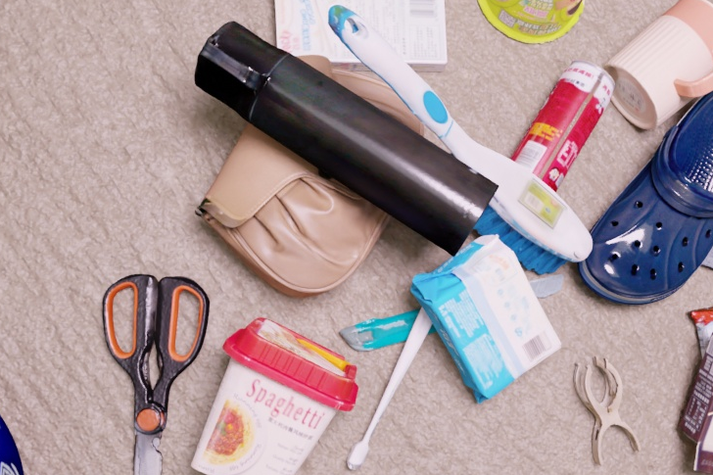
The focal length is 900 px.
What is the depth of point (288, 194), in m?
0.729
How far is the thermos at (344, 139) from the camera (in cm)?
69.7
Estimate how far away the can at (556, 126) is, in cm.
85.0
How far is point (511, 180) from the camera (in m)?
0.730
